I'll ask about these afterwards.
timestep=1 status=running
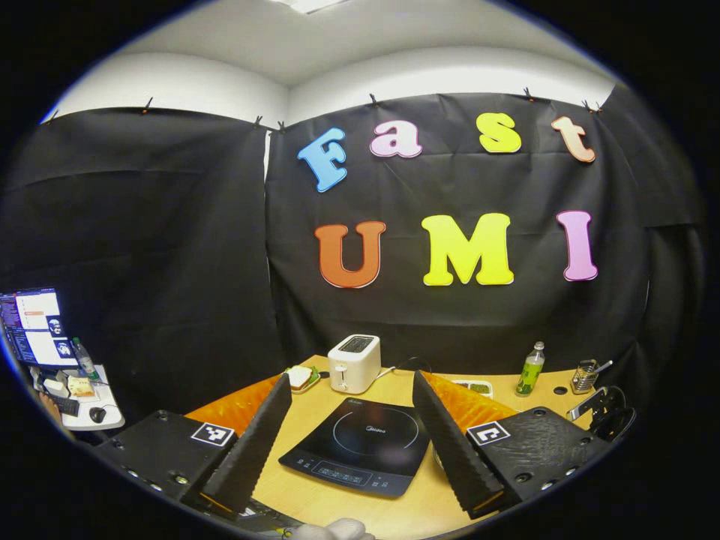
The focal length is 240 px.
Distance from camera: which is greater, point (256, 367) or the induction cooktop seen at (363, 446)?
point (256, 367)
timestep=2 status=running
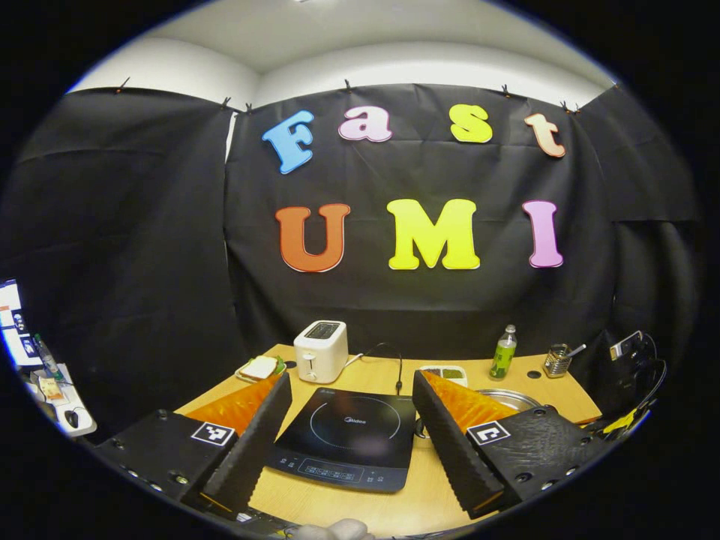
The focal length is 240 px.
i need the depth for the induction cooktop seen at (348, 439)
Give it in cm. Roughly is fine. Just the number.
36
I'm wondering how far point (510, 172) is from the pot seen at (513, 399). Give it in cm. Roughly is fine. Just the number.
88
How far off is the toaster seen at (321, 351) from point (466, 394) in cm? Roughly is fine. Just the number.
56
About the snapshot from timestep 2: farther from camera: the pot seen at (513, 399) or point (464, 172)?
point (464, 172)
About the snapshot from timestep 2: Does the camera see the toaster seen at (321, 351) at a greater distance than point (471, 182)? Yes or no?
No.
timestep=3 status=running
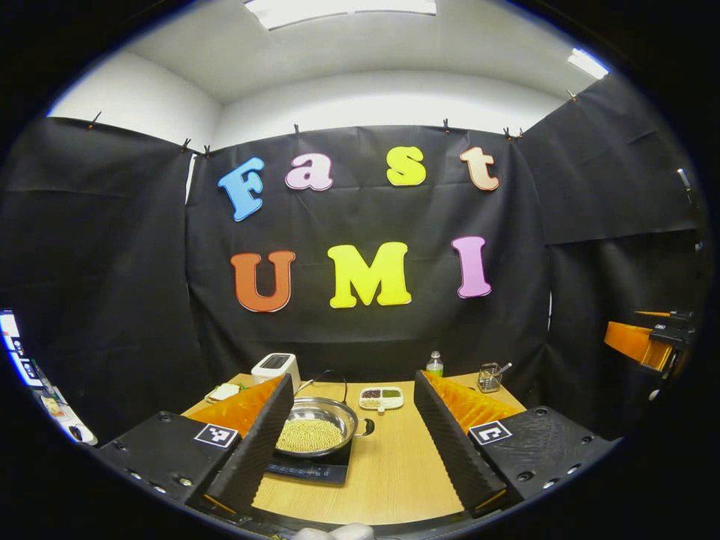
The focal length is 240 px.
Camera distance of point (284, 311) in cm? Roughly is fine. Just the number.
98
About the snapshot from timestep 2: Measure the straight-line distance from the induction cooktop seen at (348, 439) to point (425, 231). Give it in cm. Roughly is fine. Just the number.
77
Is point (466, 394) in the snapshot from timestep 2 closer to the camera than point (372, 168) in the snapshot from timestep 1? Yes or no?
Yes.
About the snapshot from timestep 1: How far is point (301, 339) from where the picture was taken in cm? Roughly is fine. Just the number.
105
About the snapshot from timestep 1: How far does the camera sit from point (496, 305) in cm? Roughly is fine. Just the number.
76
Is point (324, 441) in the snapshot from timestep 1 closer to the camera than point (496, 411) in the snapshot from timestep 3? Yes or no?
No.
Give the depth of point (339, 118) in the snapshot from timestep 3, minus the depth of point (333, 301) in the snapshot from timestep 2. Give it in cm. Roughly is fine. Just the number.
16
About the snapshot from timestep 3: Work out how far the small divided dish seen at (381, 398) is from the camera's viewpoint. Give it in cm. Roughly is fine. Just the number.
72
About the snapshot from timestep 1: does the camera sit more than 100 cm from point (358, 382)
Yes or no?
No.
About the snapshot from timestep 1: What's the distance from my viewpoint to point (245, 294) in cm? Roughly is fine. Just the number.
99
